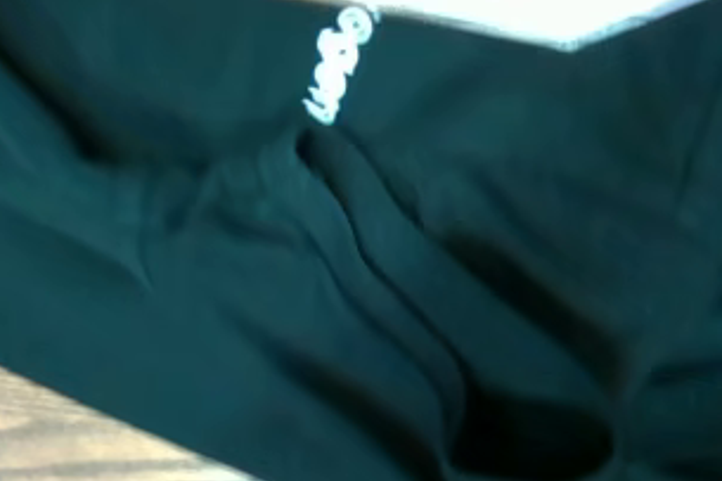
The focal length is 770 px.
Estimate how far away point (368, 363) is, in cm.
25.7
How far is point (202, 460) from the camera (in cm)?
30.1
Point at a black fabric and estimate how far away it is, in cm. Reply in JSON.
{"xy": [476, 306], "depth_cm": 23.8}
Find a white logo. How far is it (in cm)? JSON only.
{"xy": [339, 39], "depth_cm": 23.6}
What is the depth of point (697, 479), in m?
0.23
